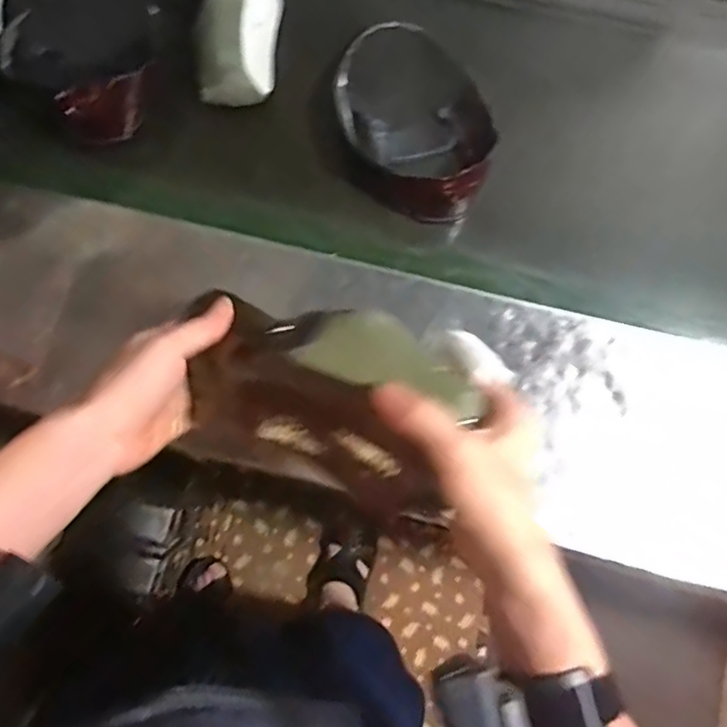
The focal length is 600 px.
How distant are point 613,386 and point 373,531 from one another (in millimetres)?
879

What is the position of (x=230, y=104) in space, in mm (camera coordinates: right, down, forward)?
(-148, -293, 665)

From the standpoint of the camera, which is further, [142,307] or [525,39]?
[525,39]

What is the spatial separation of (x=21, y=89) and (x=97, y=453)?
0.572 metres

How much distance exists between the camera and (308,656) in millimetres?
1348

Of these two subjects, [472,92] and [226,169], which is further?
[226,169]

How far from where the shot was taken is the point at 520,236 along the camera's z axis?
41.69 inches

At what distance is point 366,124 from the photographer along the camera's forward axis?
2.105 ft

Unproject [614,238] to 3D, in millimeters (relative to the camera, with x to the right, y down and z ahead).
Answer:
(443, -222, 1015)

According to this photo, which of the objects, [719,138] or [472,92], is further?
[719,138]

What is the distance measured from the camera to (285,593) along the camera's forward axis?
1.381 metres

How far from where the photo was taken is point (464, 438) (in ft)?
1.171

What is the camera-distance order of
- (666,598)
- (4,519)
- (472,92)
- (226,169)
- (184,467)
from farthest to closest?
(184,467)
(666,598)
(226,169)
(472,92)
(4,519)

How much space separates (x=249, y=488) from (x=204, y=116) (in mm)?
1002

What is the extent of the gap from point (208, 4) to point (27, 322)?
1.321 feet

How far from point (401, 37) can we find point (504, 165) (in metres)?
0.401

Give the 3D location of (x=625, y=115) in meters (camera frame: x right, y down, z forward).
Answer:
(0.427, -0.404, 0.919)

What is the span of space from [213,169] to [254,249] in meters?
0.176

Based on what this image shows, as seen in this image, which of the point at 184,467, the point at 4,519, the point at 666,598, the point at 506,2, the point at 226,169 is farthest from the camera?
the point at 184,467

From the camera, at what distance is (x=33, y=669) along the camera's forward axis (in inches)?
51.35

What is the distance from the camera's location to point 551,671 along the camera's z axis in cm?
34.6

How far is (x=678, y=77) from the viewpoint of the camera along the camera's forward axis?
86.2 centimetres

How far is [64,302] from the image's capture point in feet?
2.136
